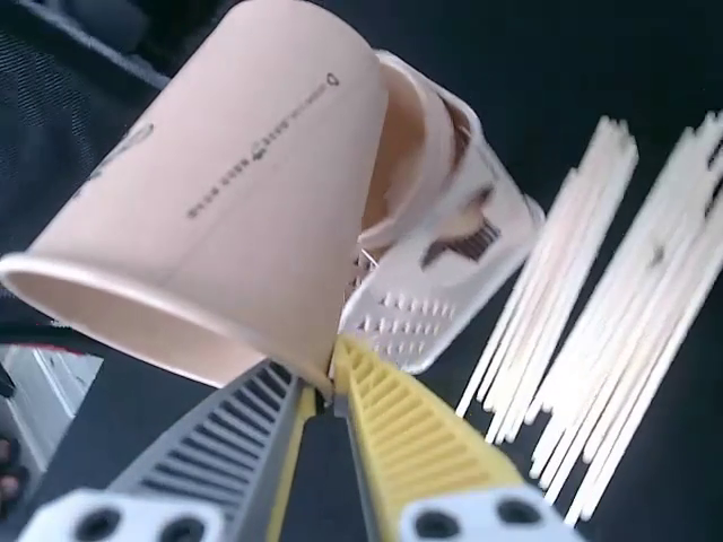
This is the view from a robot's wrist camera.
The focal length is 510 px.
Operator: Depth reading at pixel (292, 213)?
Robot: Approximately 12 cm
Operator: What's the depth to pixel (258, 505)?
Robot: Approximately 8 cm
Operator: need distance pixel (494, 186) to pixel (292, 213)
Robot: Approximately 15 cm
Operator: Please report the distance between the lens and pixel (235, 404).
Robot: Approximately 10 cm
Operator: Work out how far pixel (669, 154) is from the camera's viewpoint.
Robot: Approximately 30 cm
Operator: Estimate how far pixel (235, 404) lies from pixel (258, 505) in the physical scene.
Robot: Approximately 2 cm
